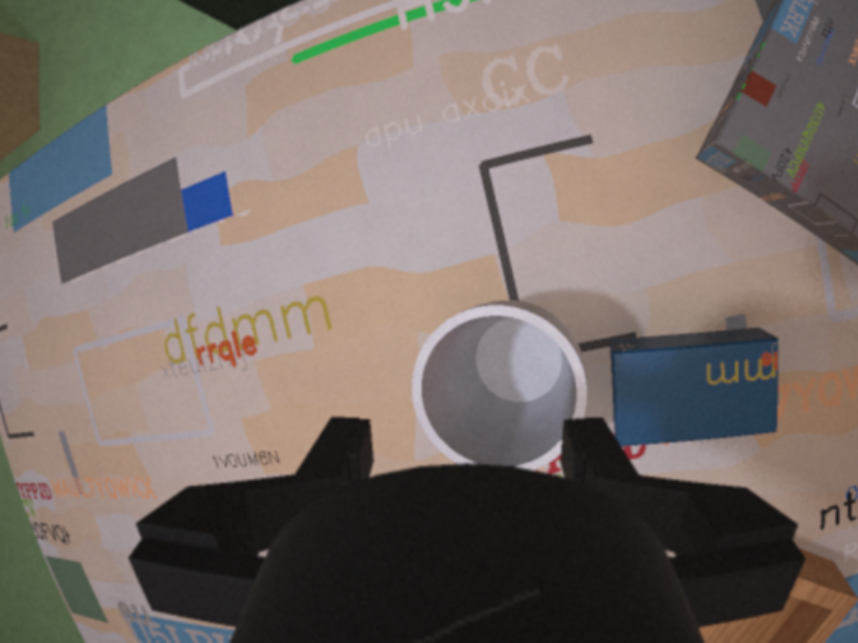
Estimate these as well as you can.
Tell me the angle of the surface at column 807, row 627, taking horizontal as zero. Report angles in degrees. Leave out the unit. 89
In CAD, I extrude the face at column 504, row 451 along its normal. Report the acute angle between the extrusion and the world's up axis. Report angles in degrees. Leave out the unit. 88
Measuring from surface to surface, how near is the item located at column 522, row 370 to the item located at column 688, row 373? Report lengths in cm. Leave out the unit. 1.0
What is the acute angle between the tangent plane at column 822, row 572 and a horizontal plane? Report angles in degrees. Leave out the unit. 90
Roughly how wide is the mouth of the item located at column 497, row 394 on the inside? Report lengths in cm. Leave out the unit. 4.9
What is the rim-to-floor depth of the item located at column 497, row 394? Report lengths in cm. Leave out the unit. 5.0
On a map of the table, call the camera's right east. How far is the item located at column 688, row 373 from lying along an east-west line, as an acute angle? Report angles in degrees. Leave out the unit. 6
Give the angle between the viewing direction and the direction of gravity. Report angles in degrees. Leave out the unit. 19
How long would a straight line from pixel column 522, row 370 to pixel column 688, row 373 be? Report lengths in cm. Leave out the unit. 6.6
